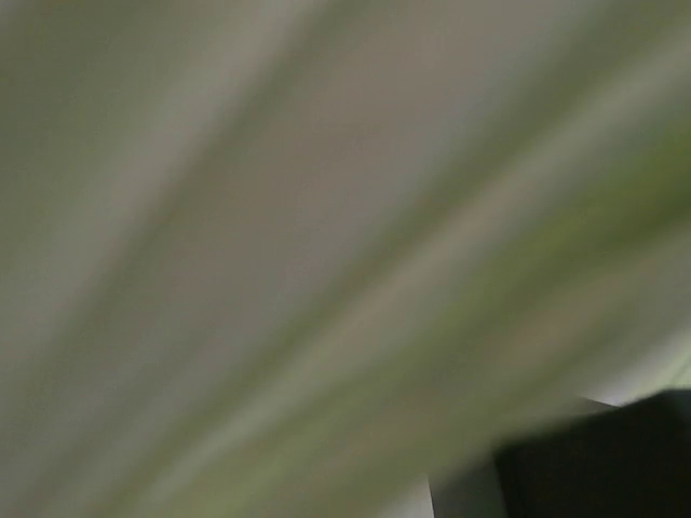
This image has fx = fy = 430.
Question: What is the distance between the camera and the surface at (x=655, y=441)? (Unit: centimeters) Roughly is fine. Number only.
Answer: 4

